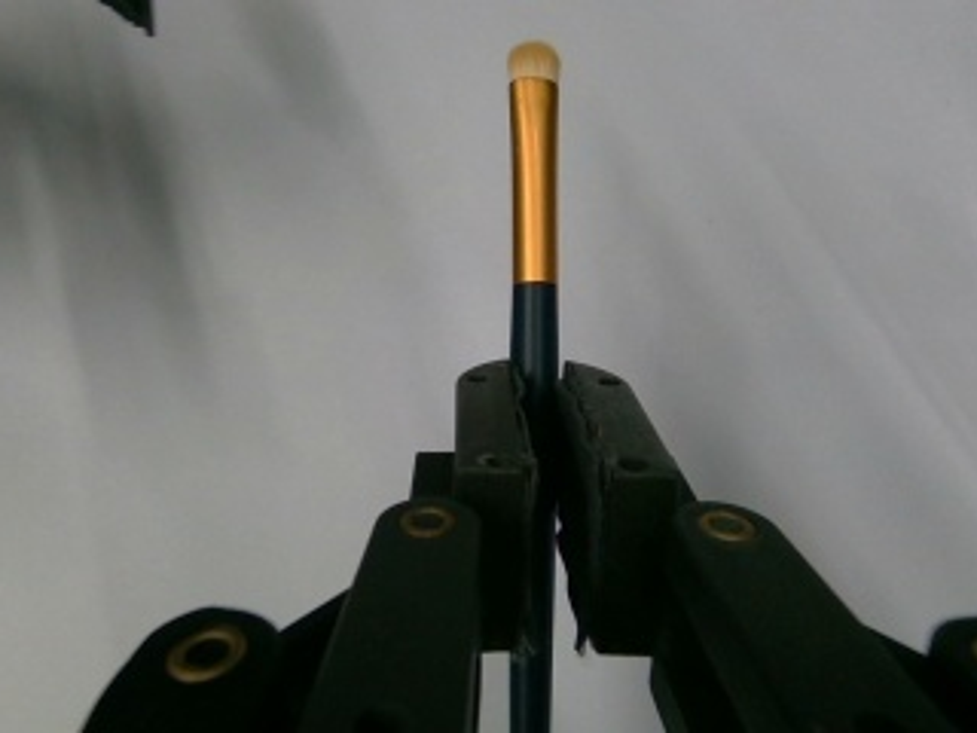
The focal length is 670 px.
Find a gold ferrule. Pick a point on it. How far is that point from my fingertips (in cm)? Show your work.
Where the fingertips would meet: at (522, 405), depth: about 11.2 cm
Gold ferrule: at (535, 93), depth: about 9.1 cm
Forward = object depth - fingertip depth = 9.1 - 11.2 = -2.1 cm
Right of the fingertips: about 0.0 cm
Down from the fingertips: about -4.4 cm
Distance = sqrt(forward^2 + right^2 + down^2) = sqrt((-2.1)^2 + 0.0^2 + (-4.4)^2) = 4.9 cm
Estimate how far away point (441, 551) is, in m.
0.07
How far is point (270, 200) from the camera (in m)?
0.21
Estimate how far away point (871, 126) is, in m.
0.19
